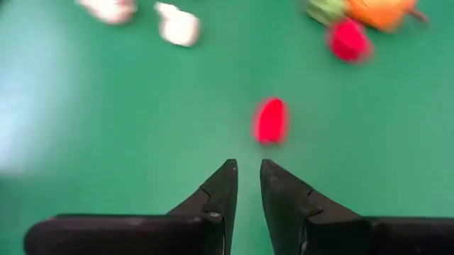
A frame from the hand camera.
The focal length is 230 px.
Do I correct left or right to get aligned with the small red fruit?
Right

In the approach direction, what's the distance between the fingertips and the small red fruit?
7.1 centimetres

